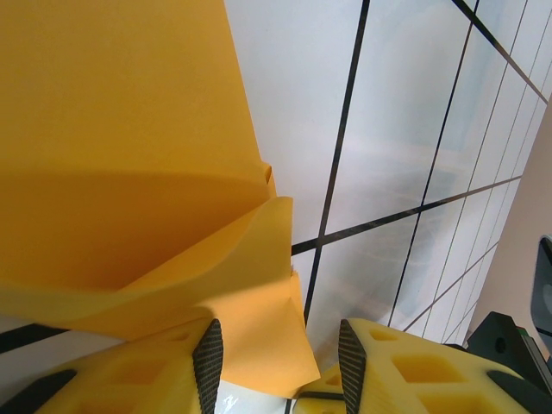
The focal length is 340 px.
closer to viewer point (182, 149) vs point (258, 354): point (182, 149)
point (93, 90) or point (350, 234) farther away: point (350, 234)
point (519, 176) depth (from camera) (centimeters): 46.4
distance from camera to point (333, 235) (centimeters): 13.0
point (330, 182) z distance from camera (centimeters): 11.8
